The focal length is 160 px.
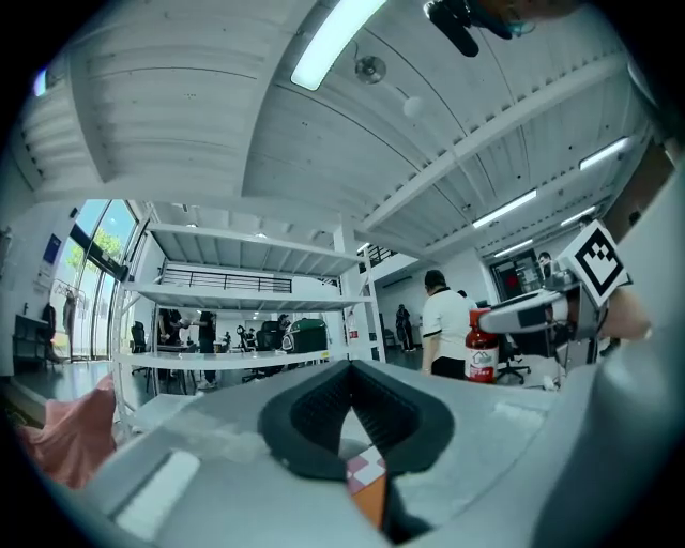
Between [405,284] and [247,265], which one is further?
[405,284]

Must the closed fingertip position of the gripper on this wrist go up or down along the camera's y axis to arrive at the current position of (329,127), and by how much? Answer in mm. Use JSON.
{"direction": "up", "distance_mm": 1432}

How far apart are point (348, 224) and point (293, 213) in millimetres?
797

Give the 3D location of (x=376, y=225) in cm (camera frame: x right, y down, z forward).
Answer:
(45.5, -80.9, 239.1)

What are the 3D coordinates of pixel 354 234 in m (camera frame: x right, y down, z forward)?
(0.132, -0.689, 2.531)

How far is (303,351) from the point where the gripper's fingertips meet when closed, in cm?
109.4

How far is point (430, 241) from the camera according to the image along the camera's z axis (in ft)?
11.202

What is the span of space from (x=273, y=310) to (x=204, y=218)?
6279mm

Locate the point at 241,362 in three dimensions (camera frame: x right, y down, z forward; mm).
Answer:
(-613, 493, 780)

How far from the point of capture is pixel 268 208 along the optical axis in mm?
1742

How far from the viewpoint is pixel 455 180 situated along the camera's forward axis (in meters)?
1.776

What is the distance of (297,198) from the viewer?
1.963 metres

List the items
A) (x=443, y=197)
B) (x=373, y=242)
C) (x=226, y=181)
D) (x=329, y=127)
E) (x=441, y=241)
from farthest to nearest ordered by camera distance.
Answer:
(x=441, y=241)
(x=373, y=242)
(x=443, y=197)
(x=226, y=181)
(x=329, y=127)

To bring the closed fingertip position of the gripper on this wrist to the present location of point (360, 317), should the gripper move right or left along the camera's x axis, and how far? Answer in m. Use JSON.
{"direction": "right", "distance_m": 0.148}

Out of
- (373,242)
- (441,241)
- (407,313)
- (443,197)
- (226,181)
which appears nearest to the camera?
(226,181)

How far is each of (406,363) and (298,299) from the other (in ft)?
9.962

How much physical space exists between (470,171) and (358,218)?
178.8cm

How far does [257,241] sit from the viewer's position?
1.054 m

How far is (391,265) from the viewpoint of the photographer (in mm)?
4297

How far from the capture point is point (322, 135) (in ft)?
4.020

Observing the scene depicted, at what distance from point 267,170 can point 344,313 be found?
1.875 m

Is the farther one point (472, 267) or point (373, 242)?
point (472, 267)

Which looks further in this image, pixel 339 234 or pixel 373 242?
pixel 373 242

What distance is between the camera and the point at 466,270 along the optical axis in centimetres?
362.6

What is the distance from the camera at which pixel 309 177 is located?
5.515 ft

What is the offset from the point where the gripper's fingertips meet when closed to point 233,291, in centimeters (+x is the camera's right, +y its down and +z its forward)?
(-69.9, 3.2, 76.2)

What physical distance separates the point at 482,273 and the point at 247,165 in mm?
4957
